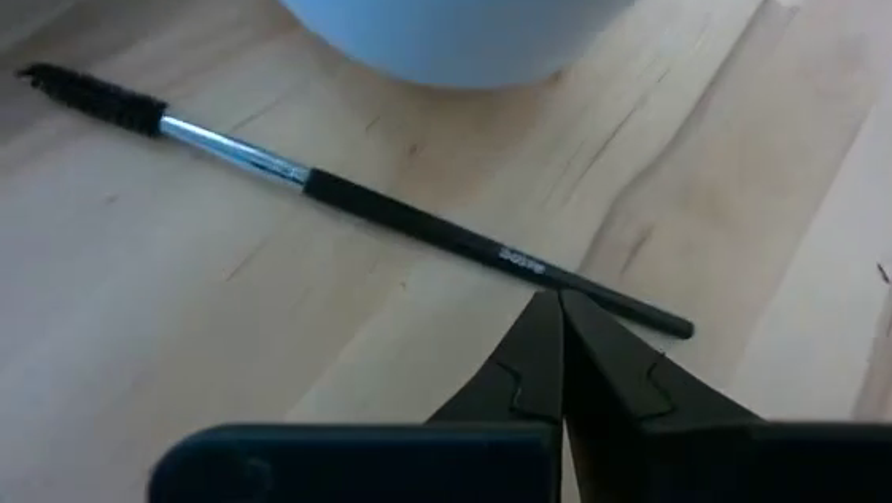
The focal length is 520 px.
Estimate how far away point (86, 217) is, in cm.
10.1
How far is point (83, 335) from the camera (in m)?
0.097
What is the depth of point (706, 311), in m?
0.145
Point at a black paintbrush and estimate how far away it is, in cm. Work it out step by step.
Pixel: (398, 220)
Endpoints: (22, 69), (693, 324)
Apparent size = √((693 - 22)² + (324 - 69)²) = 718 px
Physical size ≈ 16.2 cm
Depth = focal length × physical size / apparent size = 520 × 16.2 / 718 = 11.7 cm
